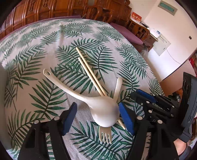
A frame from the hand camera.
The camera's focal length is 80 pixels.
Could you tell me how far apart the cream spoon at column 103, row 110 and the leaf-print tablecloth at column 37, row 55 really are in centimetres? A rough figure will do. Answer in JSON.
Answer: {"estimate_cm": 21}
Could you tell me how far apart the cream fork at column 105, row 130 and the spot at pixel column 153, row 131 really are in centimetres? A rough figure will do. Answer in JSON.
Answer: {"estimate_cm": 8}
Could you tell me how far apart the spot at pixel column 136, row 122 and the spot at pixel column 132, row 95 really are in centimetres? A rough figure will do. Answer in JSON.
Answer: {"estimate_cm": 10}
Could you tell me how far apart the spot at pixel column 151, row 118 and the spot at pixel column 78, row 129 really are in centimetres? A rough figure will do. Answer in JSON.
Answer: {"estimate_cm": 12}
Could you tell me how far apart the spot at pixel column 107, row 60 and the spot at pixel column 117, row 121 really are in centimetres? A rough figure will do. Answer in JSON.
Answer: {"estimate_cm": 16}
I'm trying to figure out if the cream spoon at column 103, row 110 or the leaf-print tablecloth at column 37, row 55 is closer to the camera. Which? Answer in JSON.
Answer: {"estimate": "cream spoon"}
